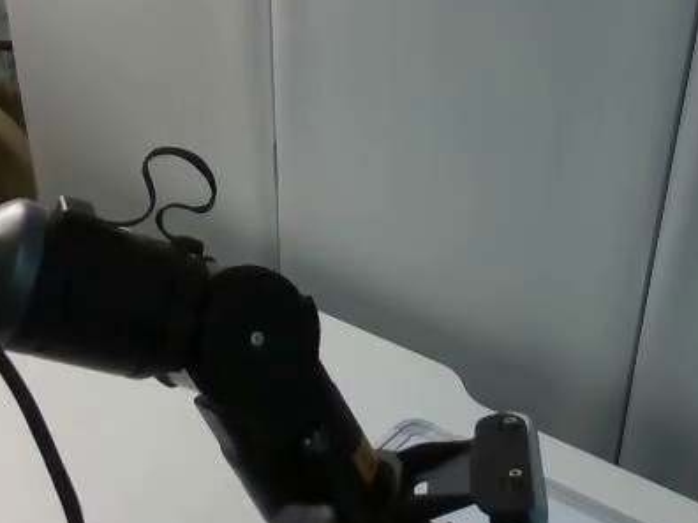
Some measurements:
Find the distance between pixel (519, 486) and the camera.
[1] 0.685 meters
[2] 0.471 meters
2
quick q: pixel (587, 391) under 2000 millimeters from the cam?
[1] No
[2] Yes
2
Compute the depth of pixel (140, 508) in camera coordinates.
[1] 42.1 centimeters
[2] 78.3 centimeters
2
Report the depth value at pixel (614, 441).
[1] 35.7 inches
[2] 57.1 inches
1
